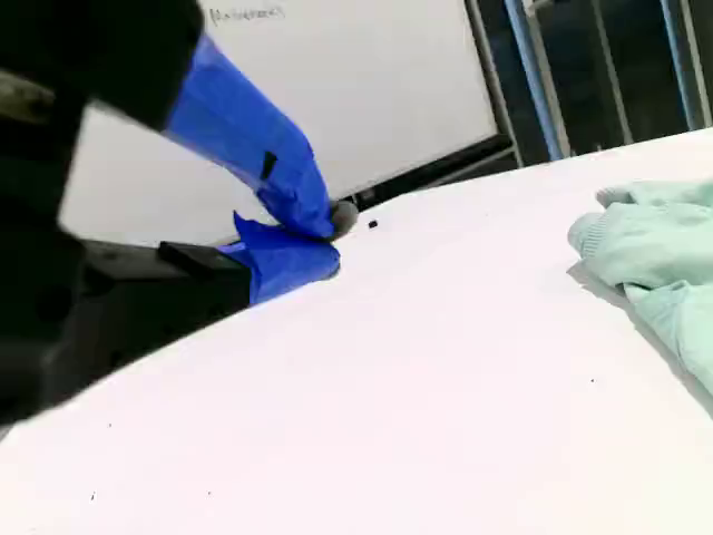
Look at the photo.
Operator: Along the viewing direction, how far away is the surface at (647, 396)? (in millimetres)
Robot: About 139 millimetres from the camera.
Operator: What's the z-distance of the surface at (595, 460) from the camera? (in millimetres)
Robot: I'd estimate 121 millimetres.
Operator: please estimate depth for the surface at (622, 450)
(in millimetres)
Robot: Somewhere near 121 millimetres.
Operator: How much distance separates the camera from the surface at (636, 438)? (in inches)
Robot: About 4.9 inches from the camera.
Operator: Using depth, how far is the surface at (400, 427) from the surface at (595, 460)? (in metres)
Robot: It comes to 0.067 metres.
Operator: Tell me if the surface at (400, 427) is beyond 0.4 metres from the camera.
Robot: no
